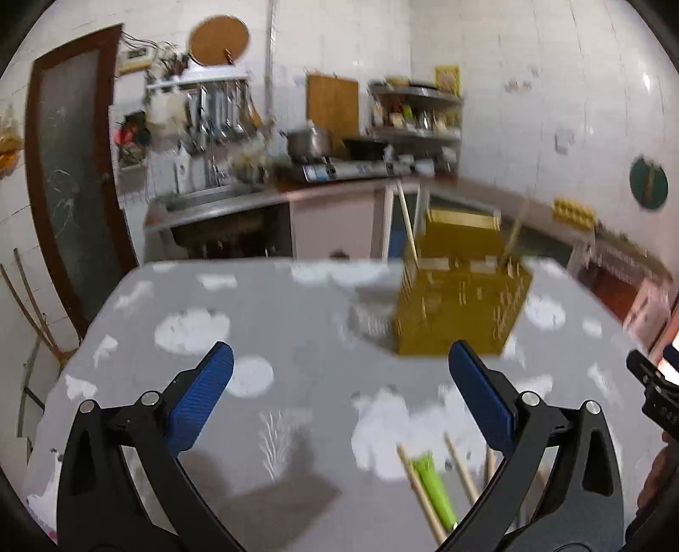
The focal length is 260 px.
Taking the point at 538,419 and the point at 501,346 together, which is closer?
the point at 538,419

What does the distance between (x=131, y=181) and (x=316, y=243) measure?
109.1 centimetres

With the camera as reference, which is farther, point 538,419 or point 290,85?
point 290,85

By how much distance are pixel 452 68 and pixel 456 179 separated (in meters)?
0.985

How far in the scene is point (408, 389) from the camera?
0.266 meters

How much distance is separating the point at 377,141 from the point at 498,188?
93.9 centimetres

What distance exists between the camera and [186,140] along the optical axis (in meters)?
1.095

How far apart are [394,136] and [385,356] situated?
6.483 feet

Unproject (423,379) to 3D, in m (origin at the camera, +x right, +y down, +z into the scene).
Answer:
(0.098, 0.127, 0.277)

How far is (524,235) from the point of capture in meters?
1.124

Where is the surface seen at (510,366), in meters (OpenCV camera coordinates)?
(0.229, 0.128, 0.280)

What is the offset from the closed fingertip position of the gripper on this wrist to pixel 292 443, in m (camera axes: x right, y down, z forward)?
(-0.044, 0.128, 0.076)

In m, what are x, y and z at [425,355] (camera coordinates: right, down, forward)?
(0.108, 0.106, 0.305)

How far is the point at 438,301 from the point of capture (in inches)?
10.52

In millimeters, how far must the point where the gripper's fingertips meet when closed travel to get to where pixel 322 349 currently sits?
200

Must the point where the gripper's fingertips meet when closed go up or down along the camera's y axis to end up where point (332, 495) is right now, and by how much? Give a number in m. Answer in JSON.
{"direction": "down", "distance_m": 0.154}

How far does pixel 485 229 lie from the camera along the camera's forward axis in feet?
0.975

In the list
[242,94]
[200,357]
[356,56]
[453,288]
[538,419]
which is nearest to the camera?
[538,419]

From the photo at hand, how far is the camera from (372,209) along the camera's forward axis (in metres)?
1.464

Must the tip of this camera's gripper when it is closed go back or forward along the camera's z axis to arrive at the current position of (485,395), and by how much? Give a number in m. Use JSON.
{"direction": "back", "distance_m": 0.057}

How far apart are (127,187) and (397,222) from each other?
5.239ft

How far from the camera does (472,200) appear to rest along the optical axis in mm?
1296

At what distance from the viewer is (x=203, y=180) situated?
127.7cm

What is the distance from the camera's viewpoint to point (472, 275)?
24.9cm

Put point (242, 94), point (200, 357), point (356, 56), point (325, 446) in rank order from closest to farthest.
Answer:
1. point (325, 446)
2. point (200, 357)
3. point (242, 94)
4. point (356, 56)

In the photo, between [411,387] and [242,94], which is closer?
[411,387]

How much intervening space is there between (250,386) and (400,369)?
176 millimetres
